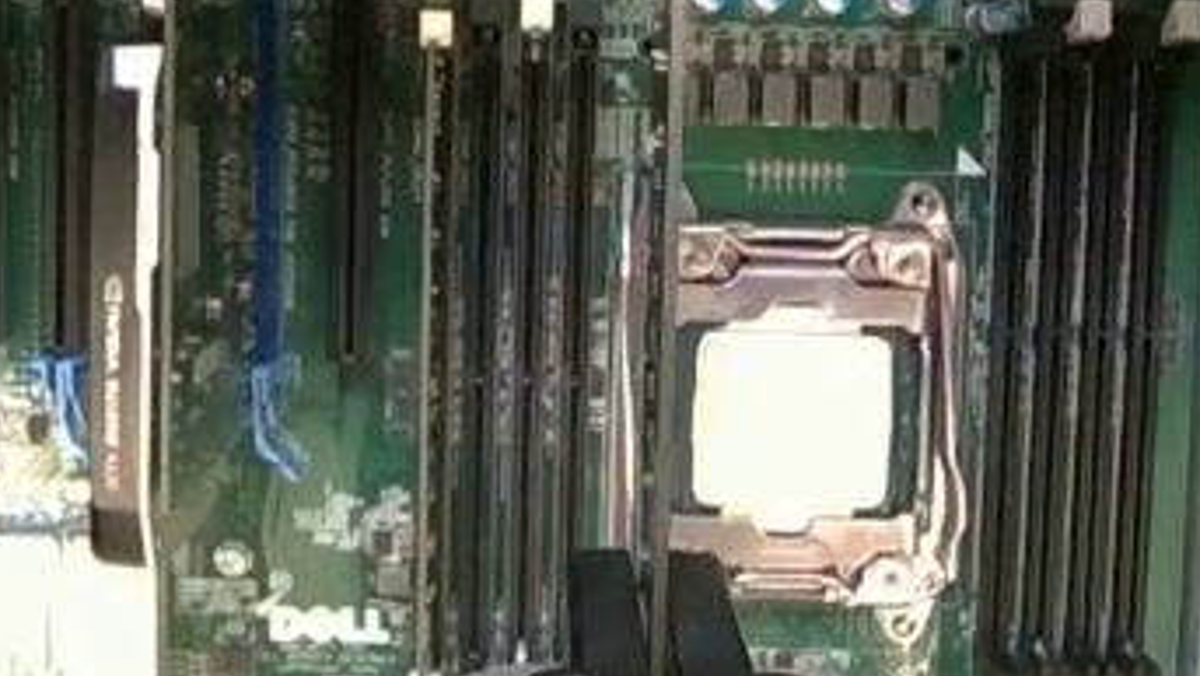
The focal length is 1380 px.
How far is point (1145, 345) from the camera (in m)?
0.302
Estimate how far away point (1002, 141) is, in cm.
29.9
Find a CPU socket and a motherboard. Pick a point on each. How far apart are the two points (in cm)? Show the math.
CPU socket: pixel (816, 330), depth ~ 29.7 cm
Motherboard: pixel (320, 187), depth ~ 30.0 cm
Difference in the image plane ~ 11.2 cm
Depth difference = 30.0 - 29.7 = 0.3 cm
Straight-line distance = sqrt(difference in the image plane**2 + depth difference**2) = sqrt(11.2**2 + 0.3**2) = 11.2 cm
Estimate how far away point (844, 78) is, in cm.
29.8
